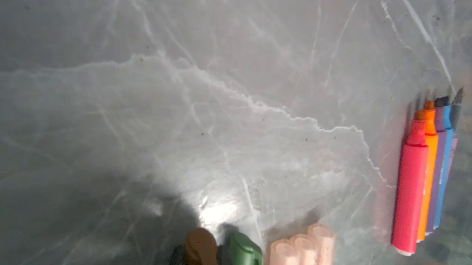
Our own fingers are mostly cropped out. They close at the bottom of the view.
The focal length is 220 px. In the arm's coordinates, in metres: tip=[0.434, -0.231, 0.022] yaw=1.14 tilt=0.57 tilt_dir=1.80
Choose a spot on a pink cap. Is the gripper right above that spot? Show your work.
Pink cap: at (284, 253)
Going straight down, the gripper lands at: (193, 249)
Error right in the picture ≈ 0.050 m
Error up in the picture ≈ -0.012 m
Picture right, in the arm's axes = (cos(yaw), sin(yaw)) = (cos(1.14), sin(1.14)) = (0.418, 0.909)
Picture up, in the arm's axes = (-sin(yaw), cos(yaw)) = (-0.909, 0.418)
Move = error right × picture right + error up × picture up = 0.050 × (0.418, 0.909) + (-0.012) × (-0.909, 0.418) = (0.032, 0.040) m
Target = tip + move = (0.434, -0.231) + (0.032, 0.040) = (0.466, -0.191) m
Length of the move = √(0.032² + 0.040²) = 0.051 m
Lined up (within 0.02 m)? 0.051 ≥ 0.02, so no
